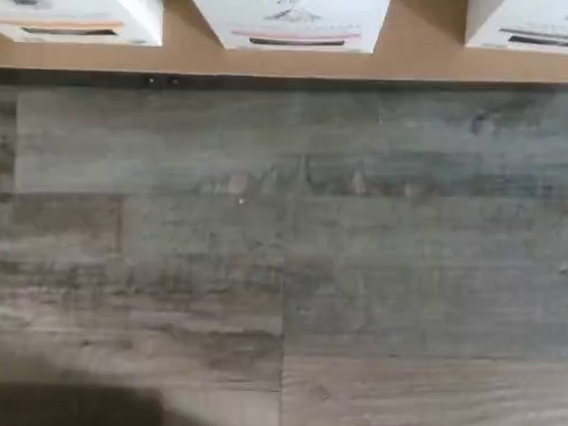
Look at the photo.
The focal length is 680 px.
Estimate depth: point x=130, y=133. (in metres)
0.624m
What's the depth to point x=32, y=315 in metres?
0.626m
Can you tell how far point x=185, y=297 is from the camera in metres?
0.618m
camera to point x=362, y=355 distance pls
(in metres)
0.607m
